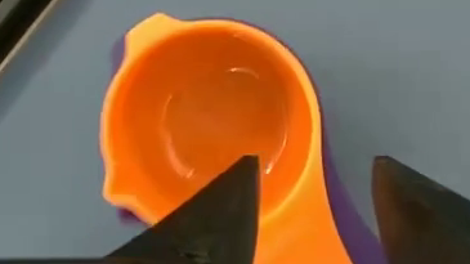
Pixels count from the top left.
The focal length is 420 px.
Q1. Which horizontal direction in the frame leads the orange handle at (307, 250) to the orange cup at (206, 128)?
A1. left

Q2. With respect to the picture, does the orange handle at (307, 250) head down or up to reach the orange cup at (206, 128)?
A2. up

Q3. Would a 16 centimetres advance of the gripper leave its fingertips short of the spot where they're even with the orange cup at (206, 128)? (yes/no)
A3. no

